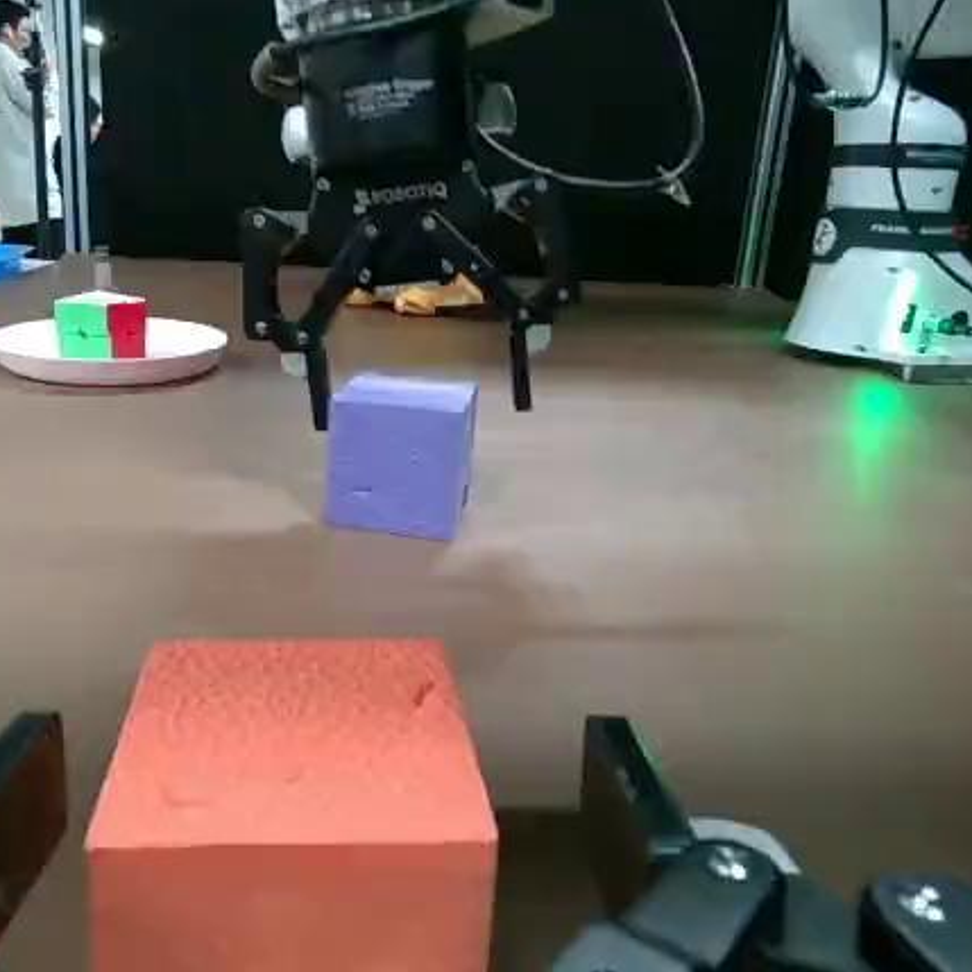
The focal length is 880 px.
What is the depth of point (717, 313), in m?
1.20
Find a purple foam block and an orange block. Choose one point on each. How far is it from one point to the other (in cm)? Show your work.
Purple foam block: pixel (399, 456), depth ≈ 39.0 cm
Orange block: pixel (293, 796), depth ≈ 13.7 cm
Offset in the image plane ≈ 5.5 cm
Depth offset = 39.0 - 13.7 = 25.3 cm
Total distance = sqrt(offset in the image plane^2 + depth offset^2) = sqrt(5.5^2 + 25.3^2) = 25.9 cm
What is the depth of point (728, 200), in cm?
151.1
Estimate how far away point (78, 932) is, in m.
0.18
